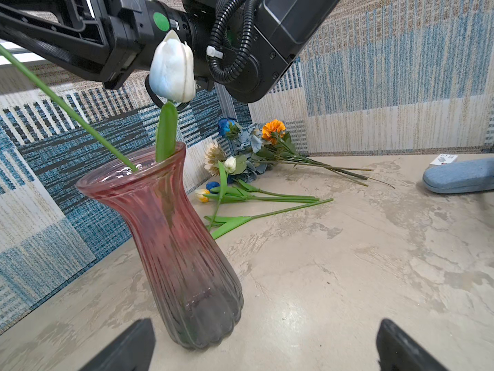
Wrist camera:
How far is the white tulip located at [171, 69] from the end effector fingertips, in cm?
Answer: My estimate: 16.9 cm.
